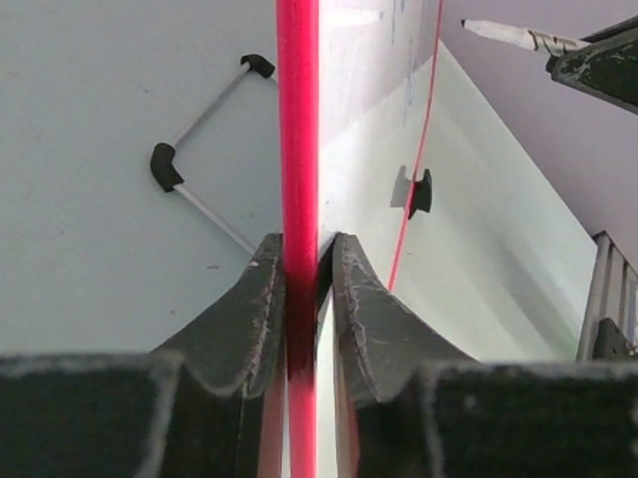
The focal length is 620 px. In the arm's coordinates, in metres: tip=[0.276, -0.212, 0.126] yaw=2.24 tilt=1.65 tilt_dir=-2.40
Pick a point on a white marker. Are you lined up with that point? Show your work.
White marker: pixel (550, 43)
Going straight down, the gripper lands at: (80, 426)
Offset right in the image ≈ 0.122 m
Offset up in the image ≈ 0.174 m
Image right, in the arm's axes = (cos(yaw), sin(yaw)) = (cos(2.24), sin(2.24)) = (-0.620, 0.784)
Image up, in the arm's axes = (-sin(yaw), cos(yaw)) = (-0.784, -0.620)
Move = offset right × image right + offset up × image up = 0.122 × (-0.620, 0.784) + 0.174 × (-0.784, -0.620) = (-0.212, -0.012) m
Goal = tip + move = (0.276, -0.212) + (-0.212, -0.012) = (0.064, -0.224) m
Length of the move = √((-0.212)² + (-0.012)²) = 0.212 m
Lined up (within 0.02 m)? 0.212 ≥ 0.02, so no
